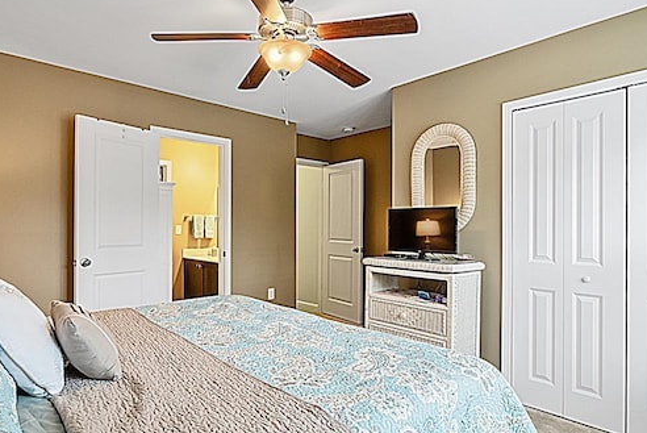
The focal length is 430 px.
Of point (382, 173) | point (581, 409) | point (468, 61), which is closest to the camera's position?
point (581, 409)

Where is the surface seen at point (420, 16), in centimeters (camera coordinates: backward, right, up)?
(-274, 59, 123)

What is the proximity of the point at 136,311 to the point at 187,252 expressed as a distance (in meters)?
3.49

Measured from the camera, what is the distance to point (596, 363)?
2.84m

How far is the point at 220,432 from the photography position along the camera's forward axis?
3.25 feet

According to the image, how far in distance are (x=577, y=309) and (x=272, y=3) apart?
2647 millimetres

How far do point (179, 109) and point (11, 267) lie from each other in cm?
207

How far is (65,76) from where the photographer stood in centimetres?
342

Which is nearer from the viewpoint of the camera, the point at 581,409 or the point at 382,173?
the point at 581,409

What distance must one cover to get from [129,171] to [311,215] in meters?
3.38

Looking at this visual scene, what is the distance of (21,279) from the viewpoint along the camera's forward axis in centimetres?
313

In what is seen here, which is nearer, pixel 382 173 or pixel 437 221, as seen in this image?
pixel 437 221

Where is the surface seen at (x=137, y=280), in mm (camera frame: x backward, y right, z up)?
(-3647, -1652, -572)

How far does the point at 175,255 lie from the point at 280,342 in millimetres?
4401

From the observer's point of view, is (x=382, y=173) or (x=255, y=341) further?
(x=382, y=173)

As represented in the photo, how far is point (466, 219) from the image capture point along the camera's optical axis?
11.6 ft

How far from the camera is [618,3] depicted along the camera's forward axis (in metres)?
2.69

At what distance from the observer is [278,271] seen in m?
5.14

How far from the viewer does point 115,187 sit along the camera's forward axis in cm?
352

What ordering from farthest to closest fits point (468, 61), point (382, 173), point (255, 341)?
point (382, 173) → point (468, 61) → point (255, 341)

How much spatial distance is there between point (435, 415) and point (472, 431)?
0.20 m

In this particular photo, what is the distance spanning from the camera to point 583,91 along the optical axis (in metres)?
2.95

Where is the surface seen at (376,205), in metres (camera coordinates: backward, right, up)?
(-5.78, 0.69, 0.13)
